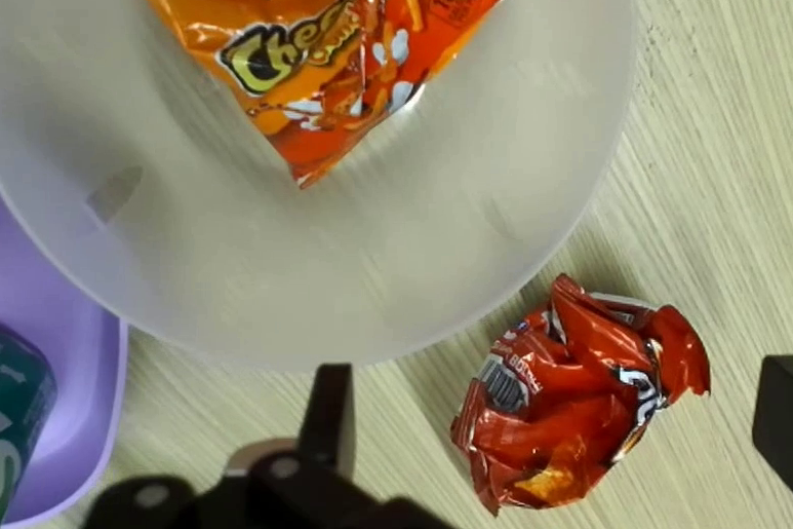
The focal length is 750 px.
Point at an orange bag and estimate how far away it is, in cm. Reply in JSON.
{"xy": [330, 61], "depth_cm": 25.5}
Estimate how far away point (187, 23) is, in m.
0.247
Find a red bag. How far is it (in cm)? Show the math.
Pixel: (572, 410)
Opposite edges: (471, 472), (665, 306)
Size in pixels = √((665 - 471)² + (472 - 306)²) = 255 px
True size ≈ 11.7 cm
Distance = focal length × true size / size in pixels = 750 × 11.7 / 255 = 34.4 cm
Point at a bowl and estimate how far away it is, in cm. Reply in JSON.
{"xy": [224, 268], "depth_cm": 28.6}
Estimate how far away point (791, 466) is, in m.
0.147
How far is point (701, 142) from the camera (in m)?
0.341
